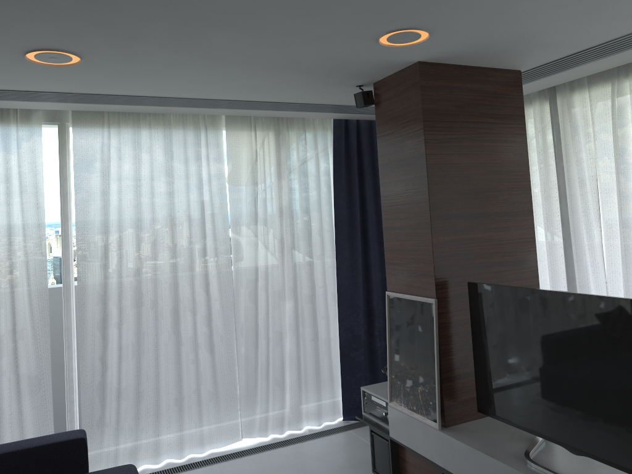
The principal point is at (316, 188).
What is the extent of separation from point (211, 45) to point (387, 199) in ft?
4.79

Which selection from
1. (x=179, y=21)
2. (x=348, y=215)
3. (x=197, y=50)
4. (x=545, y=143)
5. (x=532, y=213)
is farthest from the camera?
(x=348, y=215)

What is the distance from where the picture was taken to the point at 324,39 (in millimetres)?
2648

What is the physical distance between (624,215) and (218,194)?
9.43 feet

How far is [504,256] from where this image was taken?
327 centimetres

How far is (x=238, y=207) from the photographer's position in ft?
14.2

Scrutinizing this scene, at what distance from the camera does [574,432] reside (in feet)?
7.91

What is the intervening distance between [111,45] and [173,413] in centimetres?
273

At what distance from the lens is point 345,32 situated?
2.57m

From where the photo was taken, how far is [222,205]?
168 inches

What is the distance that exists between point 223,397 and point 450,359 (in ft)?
6.40

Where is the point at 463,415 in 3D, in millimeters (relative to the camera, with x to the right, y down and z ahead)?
(824, 1268, 3041)

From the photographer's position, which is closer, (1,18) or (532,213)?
(1,18)

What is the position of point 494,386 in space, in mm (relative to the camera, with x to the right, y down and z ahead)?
(931, 1037, 2851)

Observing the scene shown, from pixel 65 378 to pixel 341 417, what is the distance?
7.23ft

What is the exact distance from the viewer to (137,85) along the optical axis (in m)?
3.27

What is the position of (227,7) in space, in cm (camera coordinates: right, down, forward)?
(-36, -73, 219)

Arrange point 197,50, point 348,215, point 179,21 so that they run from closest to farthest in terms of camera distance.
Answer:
point 179,21, point 197,50, point 348,215

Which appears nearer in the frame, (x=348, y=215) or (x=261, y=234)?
(x=261, y=234)

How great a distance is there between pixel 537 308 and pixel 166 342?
2668 mm

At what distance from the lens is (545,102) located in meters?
4.20

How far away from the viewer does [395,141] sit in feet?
11.0

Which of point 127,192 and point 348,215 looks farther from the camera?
point 348,215
